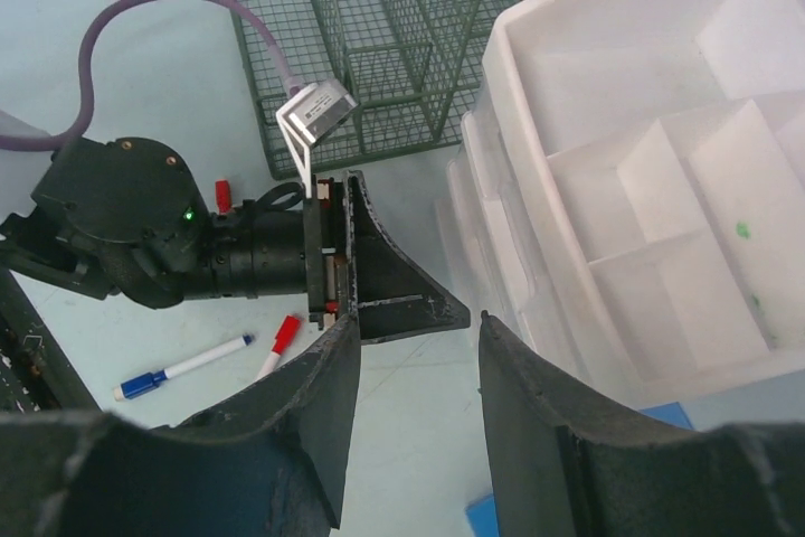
right shift needed to reach the blue-capped marker @ 145,383?
No
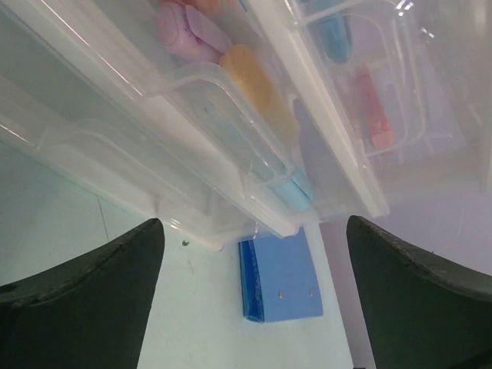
right shift needed to reach the purple highlighter?
No
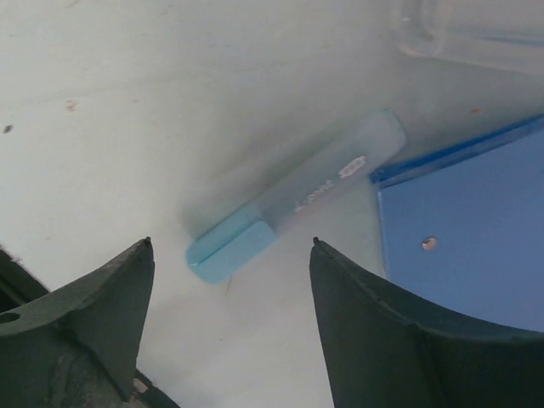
right shift needed to reach the blue plastic folder?
Yes
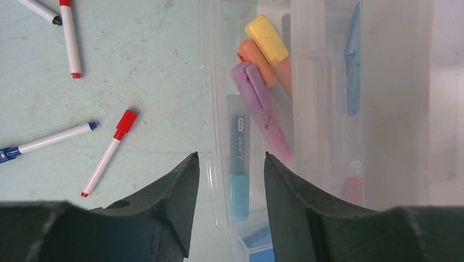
right shift needed to reach the purple highlighter @ 245,76?
Yes
